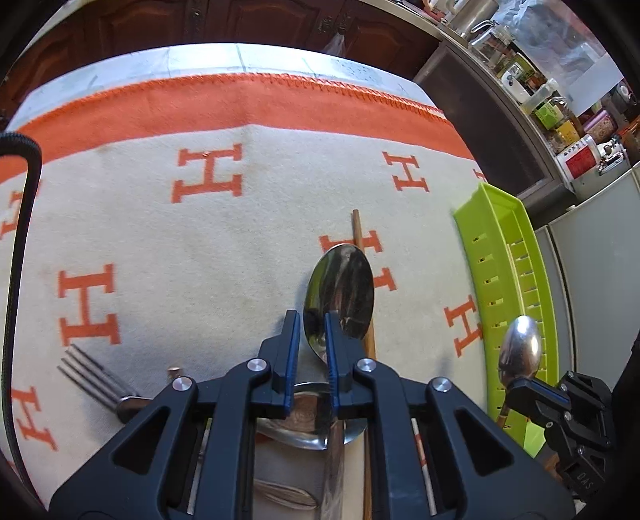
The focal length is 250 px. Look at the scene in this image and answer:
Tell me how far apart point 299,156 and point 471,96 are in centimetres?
73.2

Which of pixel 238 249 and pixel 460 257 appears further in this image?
pixel 460 257

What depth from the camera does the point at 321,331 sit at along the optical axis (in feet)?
0.393

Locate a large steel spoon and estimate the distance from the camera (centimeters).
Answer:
(340, 288), 12.6 centimeters

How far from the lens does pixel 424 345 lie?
0.155 metres

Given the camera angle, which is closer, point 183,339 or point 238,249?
point 183,339

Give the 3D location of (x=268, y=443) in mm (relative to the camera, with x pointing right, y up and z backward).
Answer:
(-25, -104, -101)

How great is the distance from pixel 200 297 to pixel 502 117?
788 mm

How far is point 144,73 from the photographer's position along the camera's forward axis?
0.163 metres

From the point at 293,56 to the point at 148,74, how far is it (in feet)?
0.610

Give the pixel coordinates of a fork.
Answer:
(90, 370)

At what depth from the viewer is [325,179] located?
0.176 meters

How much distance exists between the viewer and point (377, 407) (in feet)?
0.195

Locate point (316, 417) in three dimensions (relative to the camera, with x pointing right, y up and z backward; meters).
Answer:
(0.002, -0.091, -0.112)

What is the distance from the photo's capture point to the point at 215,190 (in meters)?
0.144

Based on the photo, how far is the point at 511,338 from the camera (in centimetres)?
10.1

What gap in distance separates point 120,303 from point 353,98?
28.7 cm

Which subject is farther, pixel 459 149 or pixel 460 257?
pixel 459 149

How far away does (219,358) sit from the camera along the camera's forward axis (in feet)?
0.367
